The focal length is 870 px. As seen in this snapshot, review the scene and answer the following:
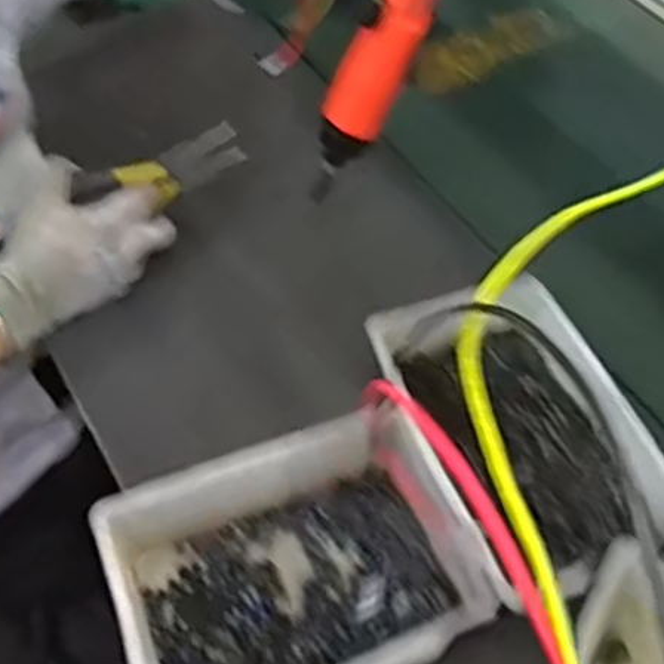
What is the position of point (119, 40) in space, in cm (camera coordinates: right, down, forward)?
(-22.3, -30.5, 89.4)

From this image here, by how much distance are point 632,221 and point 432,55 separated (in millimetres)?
322

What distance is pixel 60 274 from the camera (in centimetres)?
63.2

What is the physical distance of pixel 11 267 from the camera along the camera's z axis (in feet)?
2.036

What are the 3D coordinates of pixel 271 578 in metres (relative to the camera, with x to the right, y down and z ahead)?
(-0.037, 0.152, 0.551)

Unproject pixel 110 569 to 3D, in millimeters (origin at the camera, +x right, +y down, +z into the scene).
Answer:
(-125, 134, 501)

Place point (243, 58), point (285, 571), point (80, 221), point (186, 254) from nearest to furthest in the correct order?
point (285, 571) < point (80, 221) < point (186, 254) < point (243, 58)

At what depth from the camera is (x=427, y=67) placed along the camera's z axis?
908 mm

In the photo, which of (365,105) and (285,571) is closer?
(285,571)

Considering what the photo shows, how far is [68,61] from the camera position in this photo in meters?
0.887

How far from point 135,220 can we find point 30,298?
9.5 cm

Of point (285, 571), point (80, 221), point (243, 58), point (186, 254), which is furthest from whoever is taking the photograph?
point (243, 58)

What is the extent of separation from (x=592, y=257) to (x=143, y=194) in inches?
16.71

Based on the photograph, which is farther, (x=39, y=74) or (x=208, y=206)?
(x=39, y=74)

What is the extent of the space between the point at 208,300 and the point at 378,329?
0.546 feet

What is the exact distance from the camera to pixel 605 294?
0.767 metres

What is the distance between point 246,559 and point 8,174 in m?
0.325

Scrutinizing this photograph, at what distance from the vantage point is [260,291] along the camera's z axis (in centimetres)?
70.7

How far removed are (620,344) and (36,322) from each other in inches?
18.00

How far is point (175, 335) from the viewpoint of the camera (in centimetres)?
69.2

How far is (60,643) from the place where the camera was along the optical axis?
860 millimetres

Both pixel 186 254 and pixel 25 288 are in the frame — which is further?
pixel 186 254

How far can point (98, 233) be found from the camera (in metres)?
0.631
